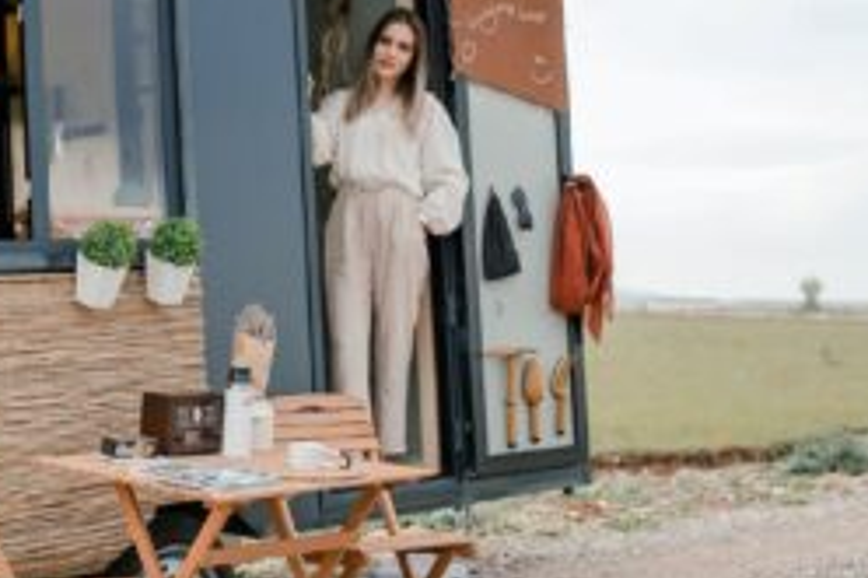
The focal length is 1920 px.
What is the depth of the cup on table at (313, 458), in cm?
567.2
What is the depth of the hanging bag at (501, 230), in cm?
808.6
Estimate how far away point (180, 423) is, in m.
5.770
